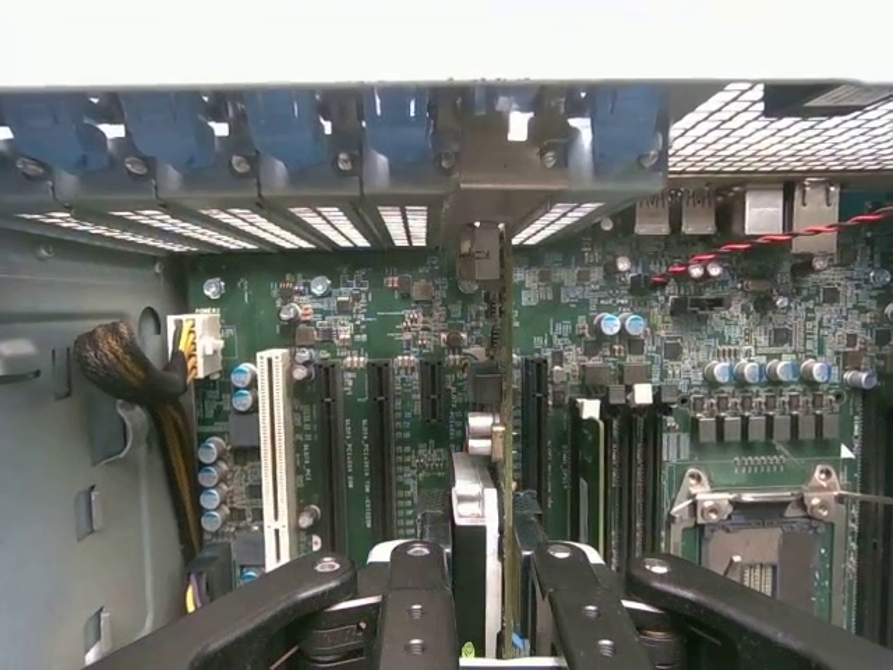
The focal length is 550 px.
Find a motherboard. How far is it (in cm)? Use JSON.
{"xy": [687, 422], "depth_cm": 22.6}
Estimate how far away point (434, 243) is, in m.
0.20
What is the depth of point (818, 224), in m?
0.19
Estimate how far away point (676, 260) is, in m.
0.22
